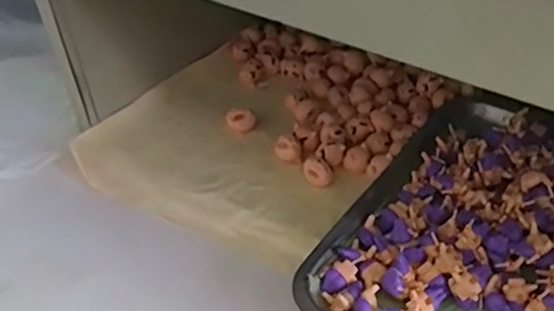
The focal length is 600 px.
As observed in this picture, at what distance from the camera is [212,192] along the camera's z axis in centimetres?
58.7

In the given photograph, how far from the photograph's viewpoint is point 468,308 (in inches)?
17.80

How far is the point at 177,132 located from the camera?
2.157ft

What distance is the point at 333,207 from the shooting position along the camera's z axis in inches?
21.84

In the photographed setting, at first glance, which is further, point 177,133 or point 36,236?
point 177,133

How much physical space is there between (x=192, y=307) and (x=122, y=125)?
0.231 m

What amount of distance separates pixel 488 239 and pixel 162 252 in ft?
0.920

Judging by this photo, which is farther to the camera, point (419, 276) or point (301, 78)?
point (301, 78)

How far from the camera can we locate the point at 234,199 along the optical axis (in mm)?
575

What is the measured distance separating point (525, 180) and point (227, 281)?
0.888 feet

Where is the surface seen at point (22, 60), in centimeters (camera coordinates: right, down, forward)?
(-29.2, -11.0, 78.1)

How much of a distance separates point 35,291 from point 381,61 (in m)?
0.418

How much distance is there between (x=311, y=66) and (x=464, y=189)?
265mm

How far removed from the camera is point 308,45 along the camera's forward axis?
0.730 meters

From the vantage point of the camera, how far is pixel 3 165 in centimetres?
61.3

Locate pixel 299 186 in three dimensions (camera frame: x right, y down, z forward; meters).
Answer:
(0.022, 0.030, 0.574)

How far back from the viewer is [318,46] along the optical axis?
2.379 feet

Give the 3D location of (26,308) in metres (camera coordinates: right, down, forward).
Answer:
(-0.198, 0.124, 0.518)

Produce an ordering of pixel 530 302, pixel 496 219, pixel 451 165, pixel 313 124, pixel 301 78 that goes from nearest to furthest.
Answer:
1. pixel 530 302
2. pixel 496 219
3. pixel 451 165
4. pixel 313 124
5. pixel 301 78

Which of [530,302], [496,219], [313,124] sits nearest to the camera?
[530,302]

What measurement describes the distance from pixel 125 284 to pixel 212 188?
11.9 cm

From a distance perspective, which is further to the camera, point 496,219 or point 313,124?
point 313,124

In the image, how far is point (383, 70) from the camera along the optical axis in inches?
26.99
